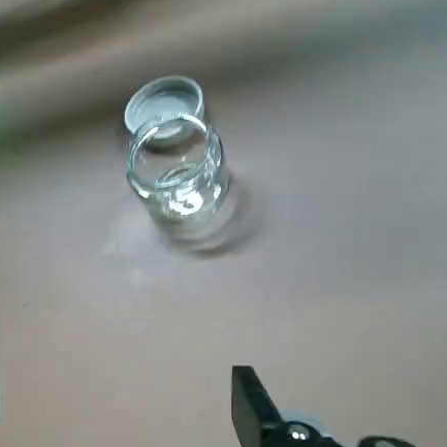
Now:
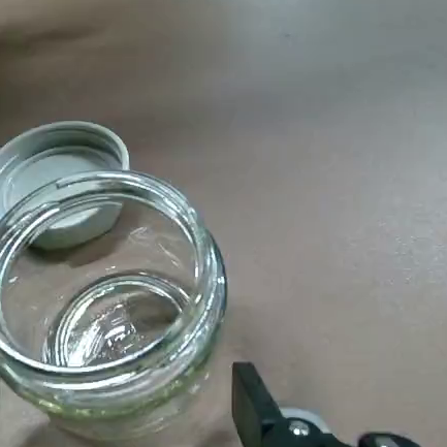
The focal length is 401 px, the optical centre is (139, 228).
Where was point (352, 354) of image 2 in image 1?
[292, 203]
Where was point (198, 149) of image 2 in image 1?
[248, 93]
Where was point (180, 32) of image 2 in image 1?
[259, 3]
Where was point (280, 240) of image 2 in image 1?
[277, 148]
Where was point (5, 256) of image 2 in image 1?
[135, 144]
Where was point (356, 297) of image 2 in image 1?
[305, 178]
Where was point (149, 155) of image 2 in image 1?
[218, 96]
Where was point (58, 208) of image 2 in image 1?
[157, 125]
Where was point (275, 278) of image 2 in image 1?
[267, 167]
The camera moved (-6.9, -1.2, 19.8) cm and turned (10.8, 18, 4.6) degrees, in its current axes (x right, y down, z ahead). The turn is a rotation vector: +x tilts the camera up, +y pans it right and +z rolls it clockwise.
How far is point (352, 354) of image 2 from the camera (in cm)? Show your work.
Match in image 1: (292, 203)
Lens distortion: small
Without the rotation = (292, 203) rotated by (-10.8, -18, -4.6) degrees = (160, 272)
Shift in x = 160 - 352 = -192 px
Pixels from centre = 160 - 139 = 21 px
Depth = (focal length * move right - pixels from centre * move ahead) / shift = (401 * (-6.9) - 21 * 19.8) / (-192) = (-2766.9 - 415.8) / (-192) = -3182.7 / (-192) = 16.6 cm
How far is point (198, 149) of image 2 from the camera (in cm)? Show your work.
Match in image 1: (248, 93)
Lens distortion: small
Without the rotation = (248, 93) rotated by (-10.8, -18, -4.6) degrees = (110, 173)
Shift in x = 110 - 198 = -88 px
Pixels from centre = 110 - 139 = -29 px
Depth = (focal length * move right - pixels from centre * move ahead) / shift = (401 * (-6.9) - (-29) * 19.8) / (-88) = (-2766.9 - (-574.2)) / (-88) = -2192.7 / (-88) = 24.9 cm
